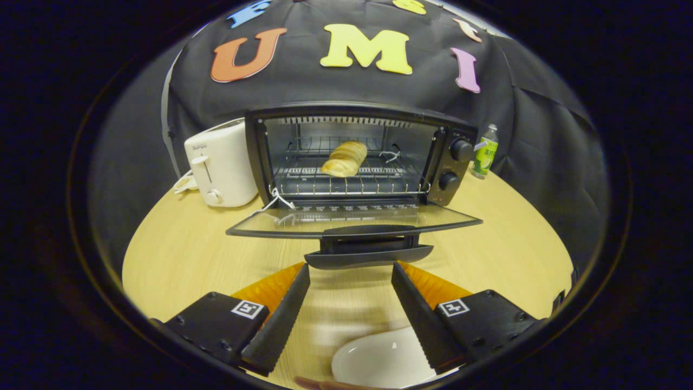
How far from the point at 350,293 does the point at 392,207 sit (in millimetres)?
176

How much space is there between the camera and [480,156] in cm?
41.8

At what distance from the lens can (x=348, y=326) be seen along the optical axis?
13.7 centimetres

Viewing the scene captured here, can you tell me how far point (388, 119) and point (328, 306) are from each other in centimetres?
25.8

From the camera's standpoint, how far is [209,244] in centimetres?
20.6

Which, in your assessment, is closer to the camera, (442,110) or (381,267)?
(381,267)

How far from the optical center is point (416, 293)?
0.091 metres

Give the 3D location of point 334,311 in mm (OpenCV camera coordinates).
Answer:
(-17, 132, 153)

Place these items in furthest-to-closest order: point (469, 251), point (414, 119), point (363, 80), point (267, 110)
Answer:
point (363, 80) → point (469, 251) → point (414, 119) → point (267, 110)

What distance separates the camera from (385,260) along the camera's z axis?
0.140m

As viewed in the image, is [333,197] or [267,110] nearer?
[267,110]

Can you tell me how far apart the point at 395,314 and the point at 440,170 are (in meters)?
0.234

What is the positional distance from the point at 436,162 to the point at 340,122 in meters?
0.154

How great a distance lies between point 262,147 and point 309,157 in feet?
0.561

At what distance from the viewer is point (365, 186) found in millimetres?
292

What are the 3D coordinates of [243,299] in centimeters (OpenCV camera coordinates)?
(-6.4, 6.7, 7.6)

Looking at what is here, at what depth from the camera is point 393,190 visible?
29.1 centimetres

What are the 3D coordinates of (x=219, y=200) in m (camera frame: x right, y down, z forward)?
(-0.242, -0.005, 0.264)

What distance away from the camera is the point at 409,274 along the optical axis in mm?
119

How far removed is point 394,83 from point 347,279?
68.6 centimetres

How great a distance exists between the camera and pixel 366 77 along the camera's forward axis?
46.7 centimetres

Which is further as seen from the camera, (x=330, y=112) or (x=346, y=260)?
(x=330, y=112)

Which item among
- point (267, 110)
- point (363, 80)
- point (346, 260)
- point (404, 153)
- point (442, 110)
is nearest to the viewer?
point (346, 260)
